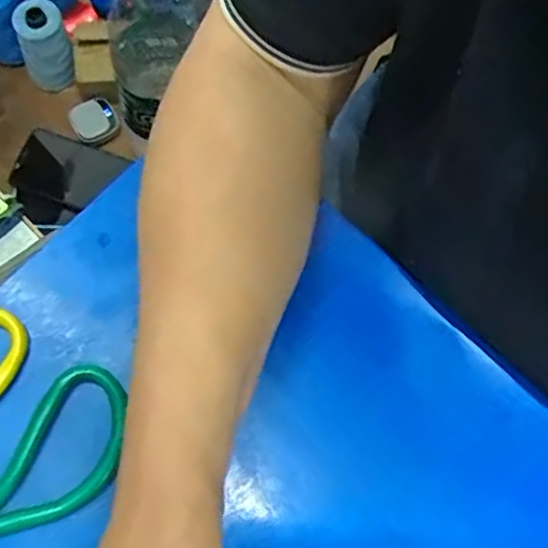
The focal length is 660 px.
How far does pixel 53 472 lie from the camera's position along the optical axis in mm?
337

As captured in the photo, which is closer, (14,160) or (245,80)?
(245,80)

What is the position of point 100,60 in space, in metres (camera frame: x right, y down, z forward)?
(-0.221, -0.272, 0.824)

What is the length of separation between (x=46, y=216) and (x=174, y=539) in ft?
2.333

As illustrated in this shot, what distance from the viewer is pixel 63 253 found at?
1.211 ft

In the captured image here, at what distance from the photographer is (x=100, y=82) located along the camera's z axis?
2.720 feet

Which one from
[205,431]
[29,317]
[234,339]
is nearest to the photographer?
[205,431]

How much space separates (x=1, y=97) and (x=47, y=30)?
129 mm

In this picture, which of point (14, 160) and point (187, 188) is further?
point (14, 160)

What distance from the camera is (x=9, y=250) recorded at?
40.1 cm

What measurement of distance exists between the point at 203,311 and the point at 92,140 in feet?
2.107

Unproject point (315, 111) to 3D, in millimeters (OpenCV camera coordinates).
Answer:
(20, -81, 332)

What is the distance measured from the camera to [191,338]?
0.886ft

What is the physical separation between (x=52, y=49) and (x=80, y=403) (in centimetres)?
60.5

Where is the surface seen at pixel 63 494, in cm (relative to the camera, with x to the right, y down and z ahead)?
(-11.1, 11.7, 33.6)

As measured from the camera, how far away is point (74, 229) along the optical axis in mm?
375

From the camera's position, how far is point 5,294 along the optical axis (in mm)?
358

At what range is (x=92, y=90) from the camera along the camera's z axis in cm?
83.2

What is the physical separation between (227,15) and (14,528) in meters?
0.276

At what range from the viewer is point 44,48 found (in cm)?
79.8

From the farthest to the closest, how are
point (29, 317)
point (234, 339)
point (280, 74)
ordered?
point (29, 317), point (280, 74), point (234, 339)

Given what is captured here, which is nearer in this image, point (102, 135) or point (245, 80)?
point (245, 80)

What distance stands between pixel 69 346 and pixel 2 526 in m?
0.098
